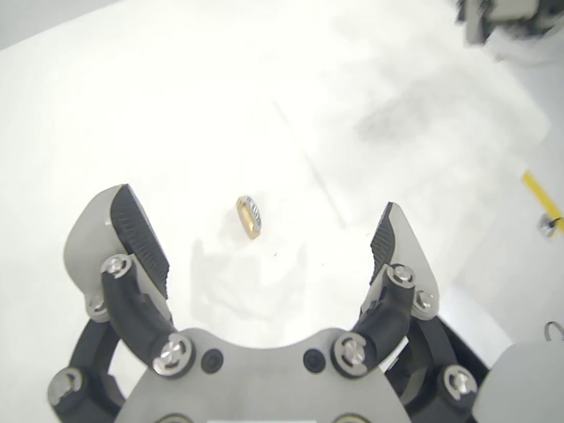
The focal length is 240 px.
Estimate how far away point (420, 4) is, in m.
0.474
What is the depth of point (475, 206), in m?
0.366
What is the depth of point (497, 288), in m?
0.350
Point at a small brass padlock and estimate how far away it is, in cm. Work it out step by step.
Location: (248, 216)
Edge pixels: (242, 196), (257, 237)
Span in the image = √((257 - 242)² + (237 - 196)²) = 44 px
Actual span ≈ 4.9 cm
Distance = focal length · actual span / span in the image = 240 · 4.9 / 44 = 26.7 cm
